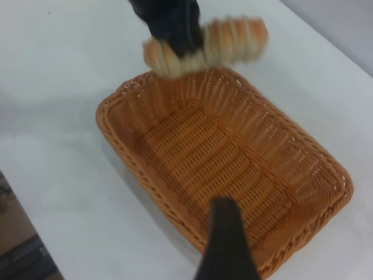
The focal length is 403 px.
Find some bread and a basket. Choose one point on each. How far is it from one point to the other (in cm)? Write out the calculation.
Bread: at (233, 38), depth ≈ 40.8 cm
Basket: at (233, 160), depth ≈ 58.1 cm
Gap in the image plane ≈ 14.3 cm
Depth gap = 58.1 - 40.8 = 17.3 cm
Straight-line distance = √(gap in the image plane² + depth gap²) = √(14.3² + 17.3²) = 22.4 cm
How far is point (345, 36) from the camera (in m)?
0.70
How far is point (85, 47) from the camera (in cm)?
70.3
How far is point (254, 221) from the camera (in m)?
0.54
